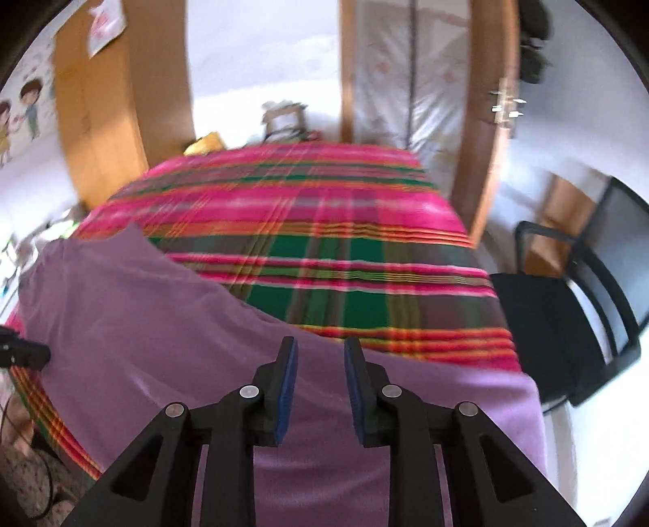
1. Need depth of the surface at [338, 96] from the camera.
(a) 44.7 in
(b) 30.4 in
(a) 44.7 in
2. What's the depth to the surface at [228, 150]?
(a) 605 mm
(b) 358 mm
(a) 605 mm
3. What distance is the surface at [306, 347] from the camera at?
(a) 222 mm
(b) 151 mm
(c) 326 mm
(b) 151 mm
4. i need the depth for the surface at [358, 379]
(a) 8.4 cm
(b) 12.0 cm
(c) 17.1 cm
(a) 8.4 cm
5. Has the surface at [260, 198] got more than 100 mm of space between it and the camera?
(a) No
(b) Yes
(b) Yes
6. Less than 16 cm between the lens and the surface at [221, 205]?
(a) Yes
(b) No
(b) No
